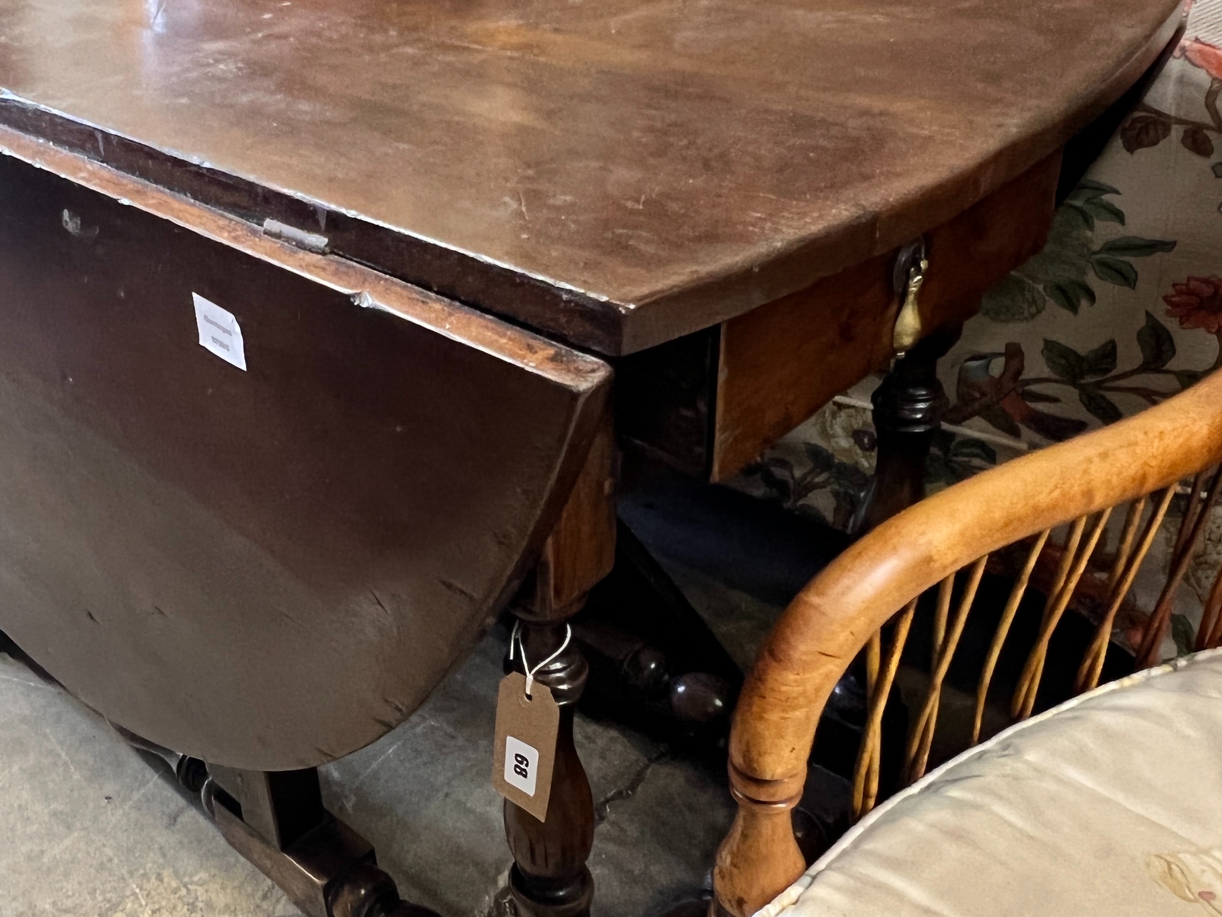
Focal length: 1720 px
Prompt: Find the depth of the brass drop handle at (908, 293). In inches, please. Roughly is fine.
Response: About 51 in

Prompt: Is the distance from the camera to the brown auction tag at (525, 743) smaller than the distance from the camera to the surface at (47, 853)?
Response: Yep

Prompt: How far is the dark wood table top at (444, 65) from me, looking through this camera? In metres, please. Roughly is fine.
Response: About 1.44 m

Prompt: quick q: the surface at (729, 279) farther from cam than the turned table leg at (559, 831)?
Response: Nope

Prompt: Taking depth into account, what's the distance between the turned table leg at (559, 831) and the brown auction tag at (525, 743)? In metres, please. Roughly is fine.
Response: About 0.12 m

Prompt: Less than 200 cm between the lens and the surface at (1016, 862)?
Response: Yep

